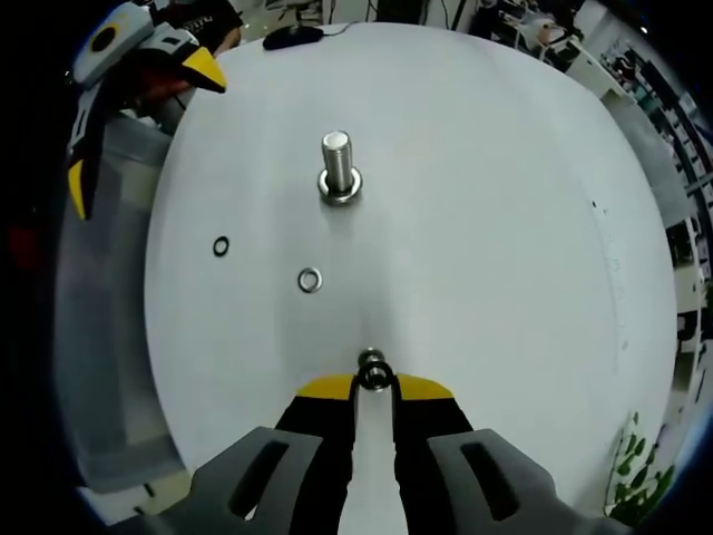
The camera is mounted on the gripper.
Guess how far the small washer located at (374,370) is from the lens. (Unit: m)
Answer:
0.122 m
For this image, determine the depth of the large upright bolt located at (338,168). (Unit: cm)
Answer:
14.8 cm
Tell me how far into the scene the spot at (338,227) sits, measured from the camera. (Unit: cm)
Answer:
18.5 cm
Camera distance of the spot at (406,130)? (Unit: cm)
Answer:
20.9 cm
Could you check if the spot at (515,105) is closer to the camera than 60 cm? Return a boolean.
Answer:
true
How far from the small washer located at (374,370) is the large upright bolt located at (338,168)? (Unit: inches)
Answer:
5.0 in
